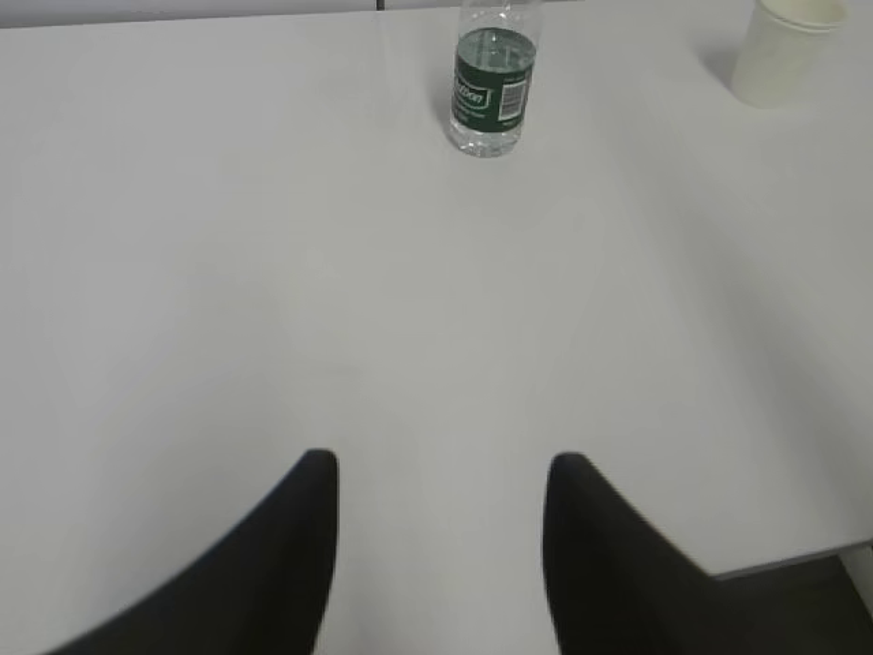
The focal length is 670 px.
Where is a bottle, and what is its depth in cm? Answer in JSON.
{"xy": [498, 33], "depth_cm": 41.0}
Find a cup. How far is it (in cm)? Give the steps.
Pixel: (789, 30)
Edge pixels: (746, 36), (816, 59)
Size in pixels = √((816 − 746)² + (59 − 36)²) = 74 px
Physical size ≈ 5.6 cm
Depth = focal length × physical size / size in pixels = 670 × 5.6 / 74 = 50.7 cm
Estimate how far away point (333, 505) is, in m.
0.112
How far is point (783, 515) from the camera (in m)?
0.346
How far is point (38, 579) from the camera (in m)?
0.309
